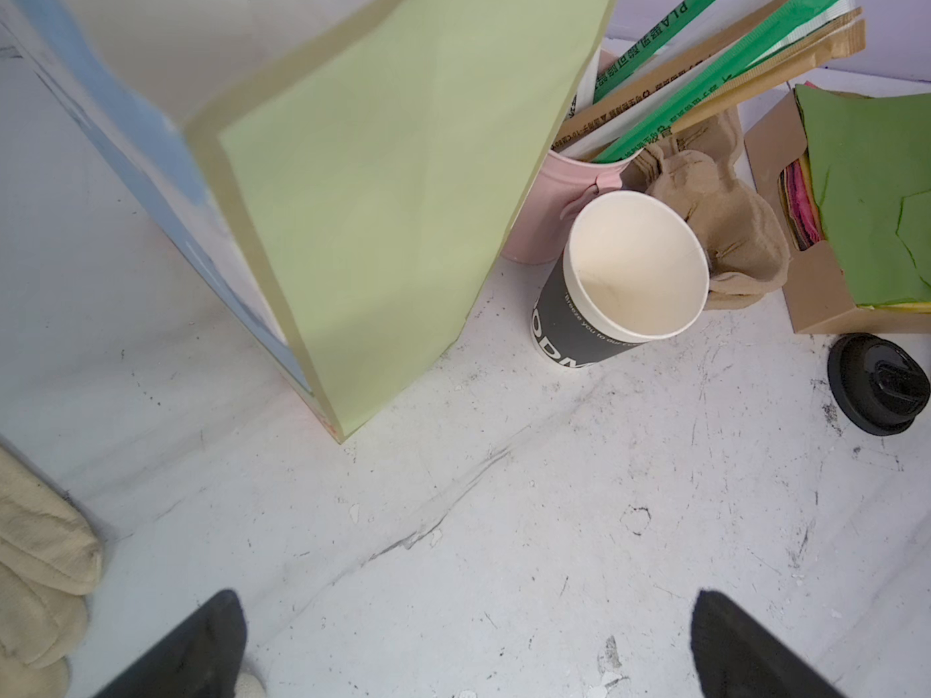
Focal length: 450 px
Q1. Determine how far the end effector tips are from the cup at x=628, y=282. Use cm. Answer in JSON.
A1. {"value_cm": 27.8}

